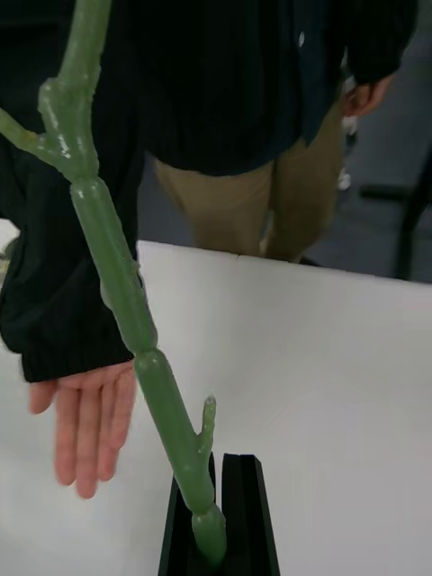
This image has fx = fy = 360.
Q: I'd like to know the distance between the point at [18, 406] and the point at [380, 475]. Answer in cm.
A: Straight line: 44.2 cm.
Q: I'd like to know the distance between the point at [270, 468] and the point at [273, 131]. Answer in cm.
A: Straight line: 42.8 cm.
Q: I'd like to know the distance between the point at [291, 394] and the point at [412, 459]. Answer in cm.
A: Straight line: 13.7 cm.
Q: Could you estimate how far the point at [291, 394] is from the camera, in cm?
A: Around 41.7 cm.
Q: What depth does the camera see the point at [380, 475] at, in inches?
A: Looks like 14.1 in.
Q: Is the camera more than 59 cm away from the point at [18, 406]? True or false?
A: False
